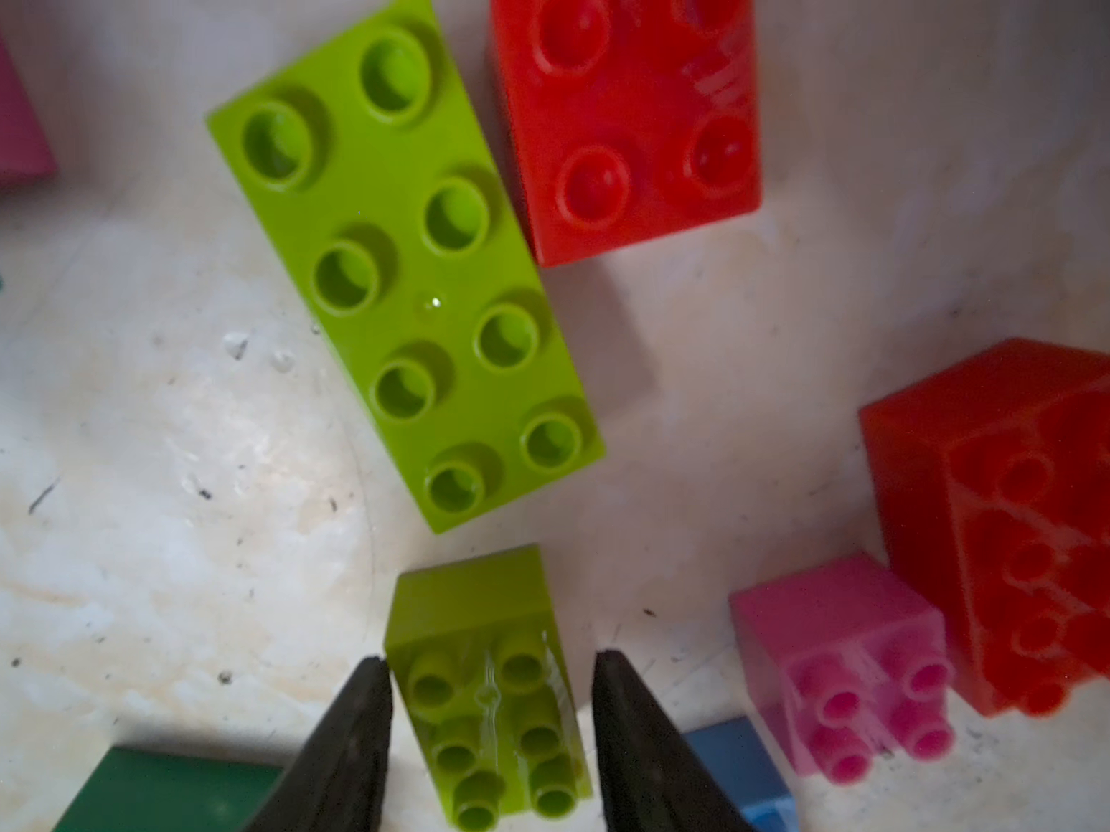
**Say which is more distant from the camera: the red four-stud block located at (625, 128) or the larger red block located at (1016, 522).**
the larger red block

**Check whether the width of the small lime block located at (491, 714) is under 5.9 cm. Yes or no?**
yes

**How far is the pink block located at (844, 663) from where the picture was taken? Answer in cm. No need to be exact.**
about 9 cm

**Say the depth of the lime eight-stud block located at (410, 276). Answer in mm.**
about 67 mm

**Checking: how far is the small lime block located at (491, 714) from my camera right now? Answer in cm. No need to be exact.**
about 9 cm

